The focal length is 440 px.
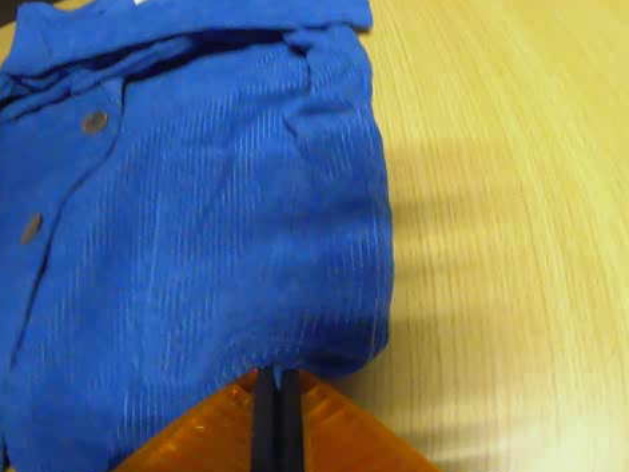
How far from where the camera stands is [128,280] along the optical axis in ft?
0.632

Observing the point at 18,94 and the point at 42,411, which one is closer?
the point at 42,411

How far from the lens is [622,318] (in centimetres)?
15.2

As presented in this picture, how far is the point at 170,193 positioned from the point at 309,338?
11.5 cm

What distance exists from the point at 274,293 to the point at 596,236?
15.5cm

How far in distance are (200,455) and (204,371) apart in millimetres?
79

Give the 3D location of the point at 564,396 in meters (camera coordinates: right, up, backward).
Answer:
(0.104, -0.076, -0.143)

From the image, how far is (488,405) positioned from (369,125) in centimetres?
16.7

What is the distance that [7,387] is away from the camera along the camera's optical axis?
16.4 cm

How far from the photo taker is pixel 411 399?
15.7cm

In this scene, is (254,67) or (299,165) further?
(254,67)

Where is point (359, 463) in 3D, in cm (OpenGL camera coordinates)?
(1.3, -6.4, -9.2)

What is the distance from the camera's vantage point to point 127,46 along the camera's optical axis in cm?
26.3

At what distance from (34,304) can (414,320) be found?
7.26 inches

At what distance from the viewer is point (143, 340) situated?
17.7cm

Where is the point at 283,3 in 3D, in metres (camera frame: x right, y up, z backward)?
(-0.019, 0.200, -0.282)

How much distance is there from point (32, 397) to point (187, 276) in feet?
0.352

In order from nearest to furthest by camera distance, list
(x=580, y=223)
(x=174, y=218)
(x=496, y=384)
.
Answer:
(x=496, y=384) < (x=580, y=223) < (x=174, y=218)

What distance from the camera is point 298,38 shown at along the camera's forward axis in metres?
0.264

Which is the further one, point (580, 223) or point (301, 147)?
point (301, 147)

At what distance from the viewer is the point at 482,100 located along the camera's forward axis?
8.95 inches

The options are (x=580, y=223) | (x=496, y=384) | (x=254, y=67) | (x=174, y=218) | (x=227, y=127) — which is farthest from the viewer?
(x=254, y=67)

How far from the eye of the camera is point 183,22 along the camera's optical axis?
26.8 centimetres
